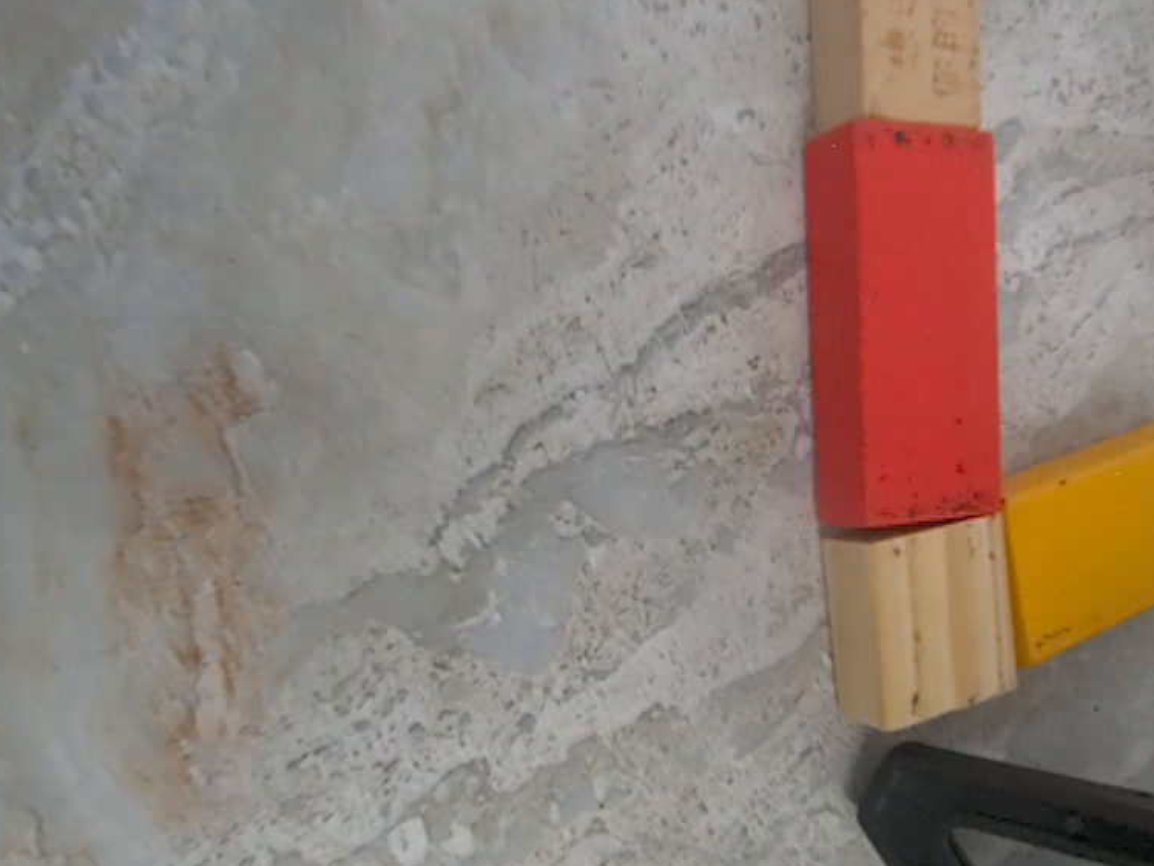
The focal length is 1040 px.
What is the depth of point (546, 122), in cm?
15.4
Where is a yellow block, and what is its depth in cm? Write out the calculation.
Location: (1128, 517)
Edges: (1087, 447), (1147, 608)
Size in pixels = sqrt((1147 - 1087)^2 + (608 - 447)^2) = 172 px
Real size: about 3.2 cm
Distance from the camera = focal length * real size / size in pixels = 1040 * 3.2 / 172 = 19.3 cm
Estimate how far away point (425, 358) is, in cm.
14.8
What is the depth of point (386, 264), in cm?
14.5
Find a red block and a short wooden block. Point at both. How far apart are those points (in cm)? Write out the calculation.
Red block: pixel (903, 184), depth: about 16.6 cm
Short wooden block: pixel (912, 588), depth: about 17.1 cm
Gap across the image: about 6.1 cm
Depth gap = 17.1 - 16.6 = 0.5 cm
Straight-line distance = sqrt(gap across the image^2 + depth gap^2) = sqrt(6.1^2 + 0.5^2) = 6.1 cm
